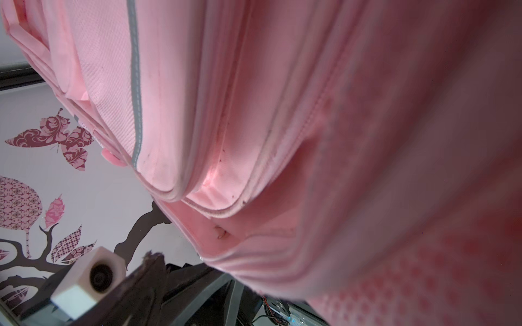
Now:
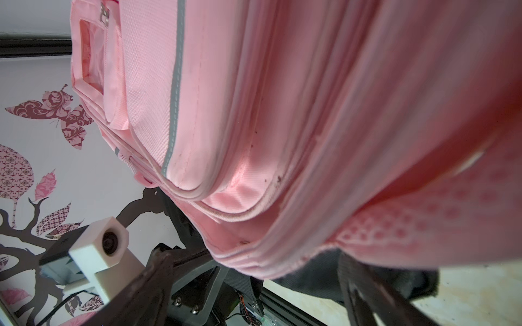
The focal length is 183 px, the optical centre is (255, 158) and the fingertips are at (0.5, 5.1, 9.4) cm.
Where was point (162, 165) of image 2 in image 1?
[131, 156]
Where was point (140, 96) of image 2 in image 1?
[98, 72]
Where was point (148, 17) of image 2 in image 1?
out of view
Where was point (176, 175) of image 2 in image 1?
[147, 172]
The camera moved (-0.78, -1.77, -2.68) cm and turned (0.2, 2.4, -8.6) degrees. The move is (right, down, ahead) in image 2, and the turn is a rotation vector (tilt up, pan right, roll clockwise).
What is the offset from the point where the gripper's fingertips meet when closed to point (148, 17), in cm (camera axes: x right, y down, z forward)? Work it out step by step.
In image 1: out of view, so can't triangulate
Depth by eye ≈ 11.5 cm
Right of the camera ≈ -6.8 cm
Down from the camera ≈ -8.3 cm
From the fingertips = (right, down, depth) - fingertips = (-6.8, -8.3, 11.5) - (0.5, 5.1, 9.4) = (-7.3, -13.4, 2.1) cm
If I closed now, would that point be between the fingertips? no
